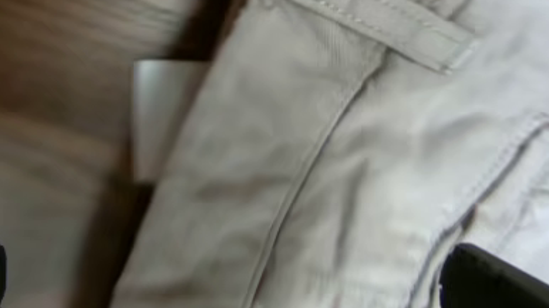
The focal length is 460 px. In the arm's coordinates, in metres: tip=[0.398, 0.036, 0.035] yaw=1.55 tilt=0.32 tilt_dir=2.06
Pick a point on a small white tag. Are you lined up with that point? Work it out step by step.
Small white tag: at (154, 117)
Where the gripper would land: (182, 170)
Gap right in the picture ≈ -0.007 m
Gap up in the picture ≈ 0.015 m
Picture right, in the arm's axes = (cos(yaw), sin(yaw)) = (cos(1.55), sin(1.55)) = (0.021, 1.000)
Picture up, in the arm's axes = (-sin(yaw), cos(yaw)) = (-1.000, 0.021)
Move = gap right · picture right + gap up · picture up = -0.007 · (0.021, 1.000) + 0.015 · (-1.000, 0.021) = (-0.015, -0.007) m
Target = tip + move = (0.398, 0.036) + (-0.015, -0.007) = (0.383, 0.029) m
Length of the move = √((-0.015)² + (-0.007)²) = 0.017 m
Lined up (within 0.02 m)? 0.017 < 0.02, so yes
